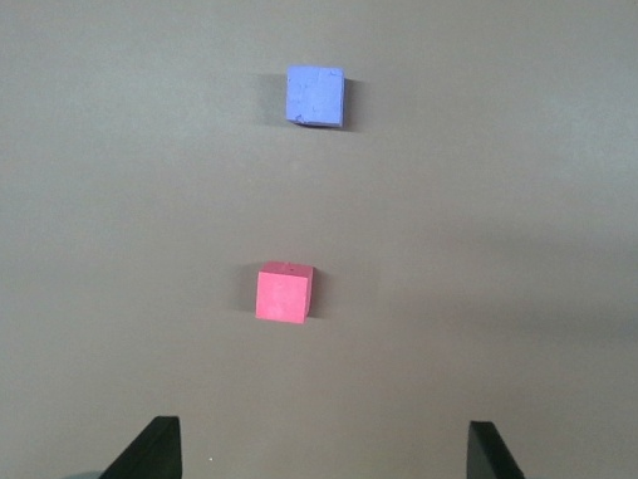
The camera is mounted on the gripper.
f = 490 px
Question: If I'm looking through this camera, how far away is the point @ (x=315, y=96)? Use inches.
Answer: 21.6

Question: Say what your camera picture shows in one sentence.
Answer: The picture shows a blue cube and a pink cube on a plain grey-brown surface, with two dark gripper fingers at the bottom edge.

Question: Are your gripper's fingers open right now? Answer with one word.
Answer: Yes

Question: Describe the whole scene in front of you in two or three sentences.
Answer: Two small cubes, one blue and one pink, sit apart on a plain grey-brown surface, with the blue one above the pink one in the view. The dark tips of my gripper show at the bottom left and bottom right, and soft shadows fall on the surface.

